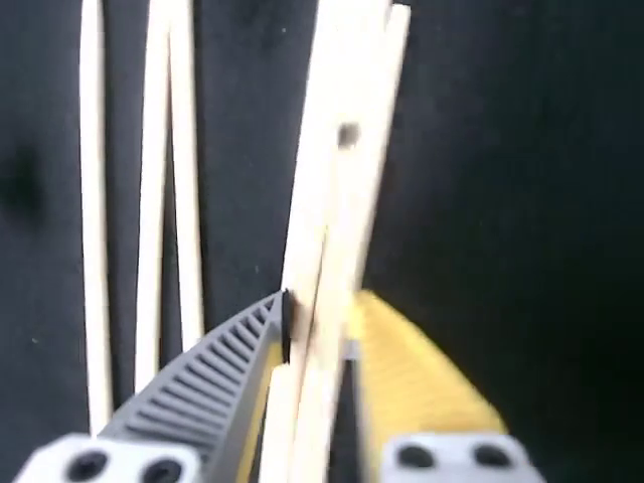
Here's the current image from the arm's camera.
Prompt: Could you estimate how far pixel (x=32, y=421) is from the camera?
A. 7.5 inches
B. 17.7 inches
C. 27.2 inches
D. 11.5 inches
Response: A

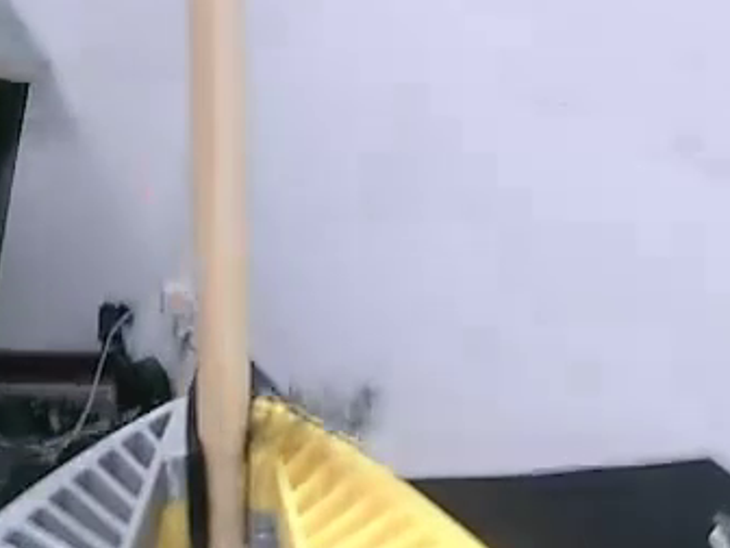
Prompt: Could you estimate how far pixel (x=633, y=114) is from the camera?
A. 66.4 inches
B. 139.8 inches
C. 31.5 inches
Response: C

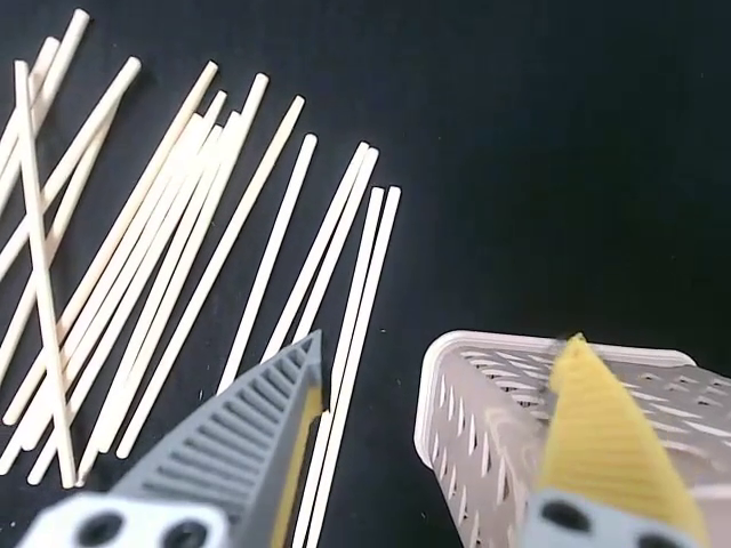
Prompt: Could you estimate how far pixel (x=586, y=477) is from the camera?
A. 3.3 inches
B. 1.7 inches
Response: A

